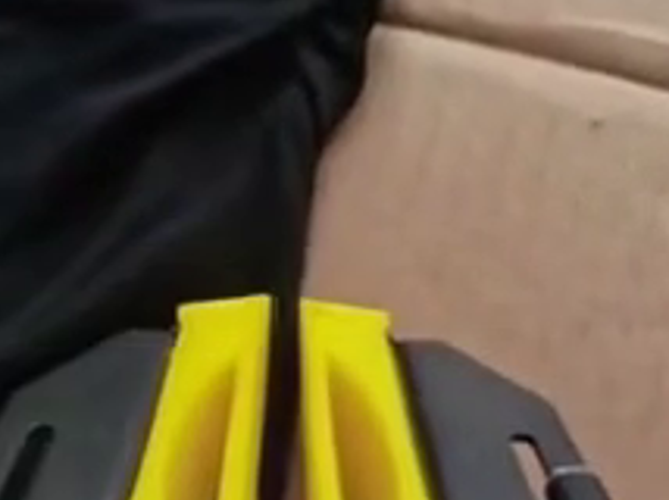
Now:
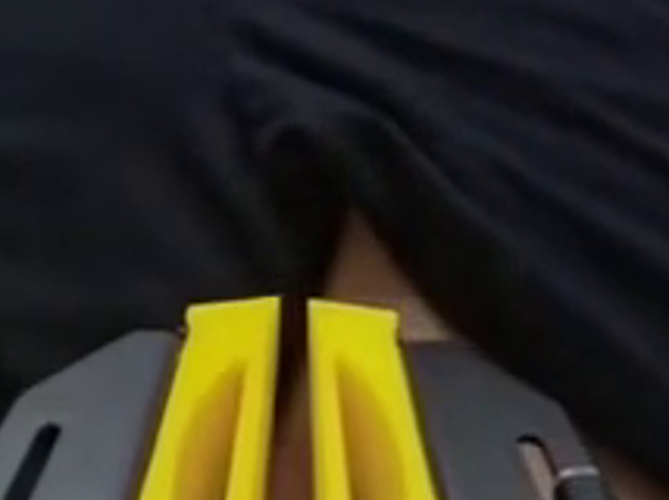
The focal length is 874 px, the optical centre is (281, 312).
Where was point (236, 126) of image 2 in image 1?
out of view
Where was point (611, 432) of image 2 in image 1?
out of view
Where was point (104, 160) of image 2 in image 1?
out of view
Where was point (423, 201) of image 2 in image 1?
out of view
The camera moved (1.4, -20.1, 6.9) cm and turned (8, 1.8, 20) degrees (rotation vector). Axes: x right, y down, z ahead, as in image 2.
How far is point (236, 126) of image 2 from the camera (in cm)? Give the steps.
Same point in image 1: out of view, so can't triangulate
Estimated depth ≈ 30.6 cm
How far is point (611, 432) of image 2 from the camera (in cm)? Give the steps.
Same point in image 1: out of view, so can't triangulate
Estimated depth ≈ 23.9 cm
